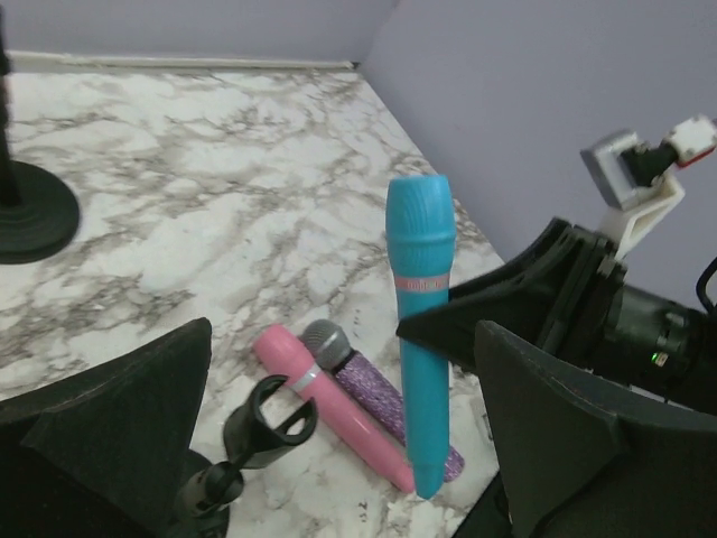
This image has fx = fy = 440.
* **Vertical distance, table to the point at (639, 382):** 12.3 in
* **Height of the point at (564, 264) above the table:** 13.0 in
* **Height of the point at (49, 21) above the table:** 1.5 in
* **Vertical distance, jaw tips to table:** 12.6 in
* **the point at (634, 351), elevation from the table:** 12.7 in
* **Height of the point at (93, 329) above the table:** 0.0 in
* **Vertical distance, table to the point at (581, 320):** 12.5 in
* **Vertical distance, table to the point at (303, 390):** 1.1 in
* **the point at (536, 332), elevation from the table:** 11.5 in
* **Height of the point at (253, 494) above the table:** 0.0 in
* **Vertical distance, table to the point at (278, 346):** 1.6 in
